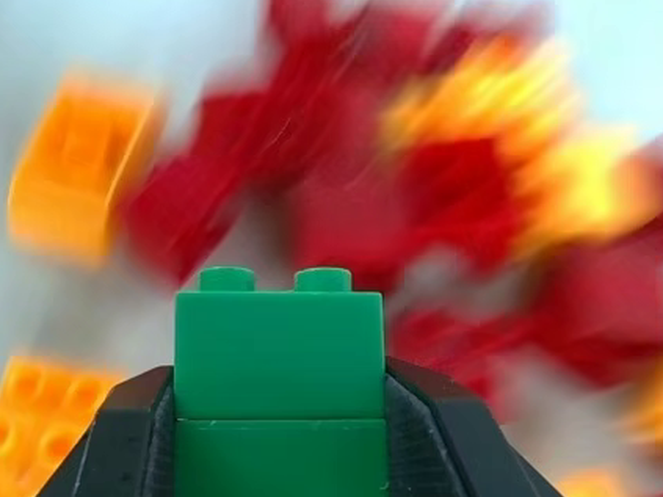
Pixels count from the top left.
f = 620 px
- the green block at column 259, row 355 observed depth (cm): 9.1
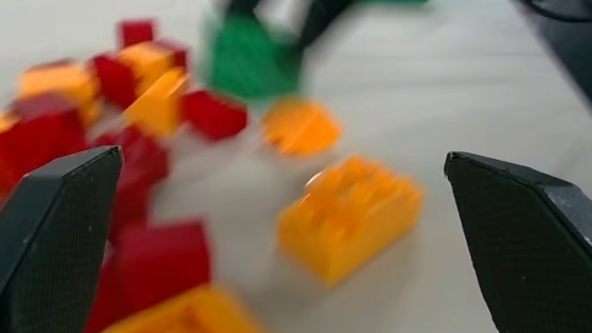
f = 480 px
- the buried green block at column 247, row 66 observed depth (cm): 21.9
